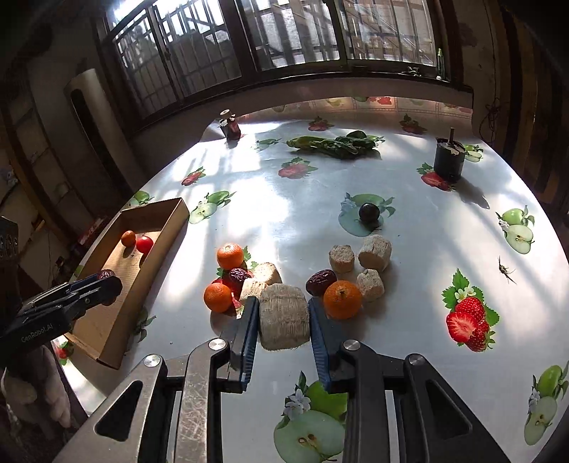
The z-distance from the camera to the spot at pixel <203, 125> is 1.370 meters.
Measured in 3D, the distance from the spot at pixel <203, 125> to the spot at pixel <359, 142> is 1.405 meters.
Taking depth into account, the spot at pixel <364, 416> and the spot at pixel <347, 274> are 0.187 meters apart.
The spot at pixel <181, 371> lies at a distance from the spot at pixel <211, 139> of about 0.761 meters.
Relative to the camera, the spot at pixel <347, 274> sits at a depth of 0.224 meters.
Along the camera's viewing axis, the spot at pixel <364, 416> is 0.044 meters out.
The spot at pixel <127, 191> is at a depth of 1.596 meters.
